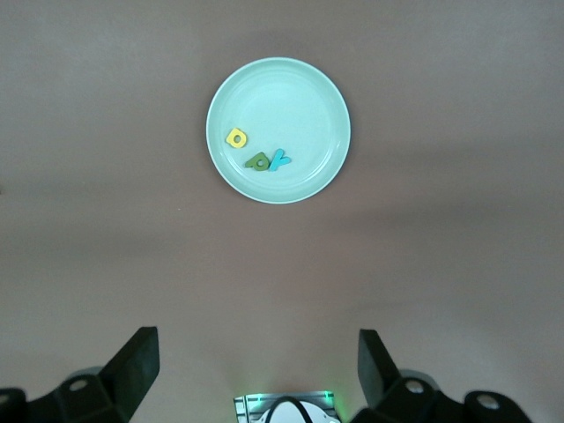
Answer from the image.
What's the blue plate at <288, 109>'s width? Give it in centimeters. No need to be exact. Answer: 20cm
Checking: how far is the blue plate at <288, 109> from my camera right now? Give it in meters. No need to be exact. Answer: 0.47m
